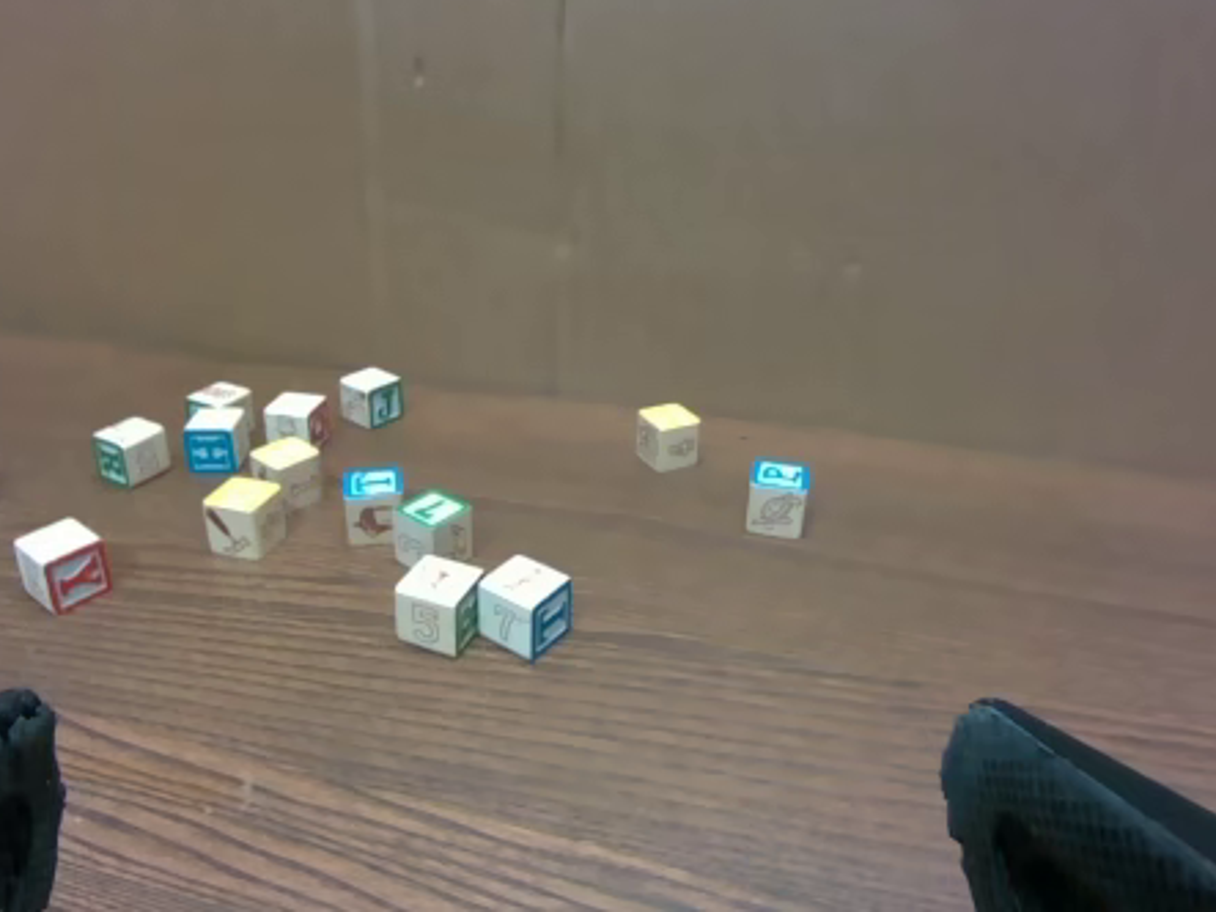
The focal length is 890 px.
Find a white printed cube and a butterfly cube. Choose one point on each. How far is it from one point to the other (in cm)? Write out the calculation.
White printed cube: pixel (435, 591), depth ~ 39.2 cm
Butterfly cube: pixel (64, 556), depth ~ 41.6 cm
Offset in the image plane ~ 17.7 cm
Depth offset = 41.6 - 39.2 = 2.4 cm
Total distance = sqrt(offset in the image plane**2 + depth offset**2) = sqrt(17.7**2 + 2.4**2) = 17.9 cm
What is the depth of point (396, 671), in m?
0.388
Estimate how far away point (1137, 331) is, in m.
0.532
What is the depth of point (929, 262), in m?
0.552
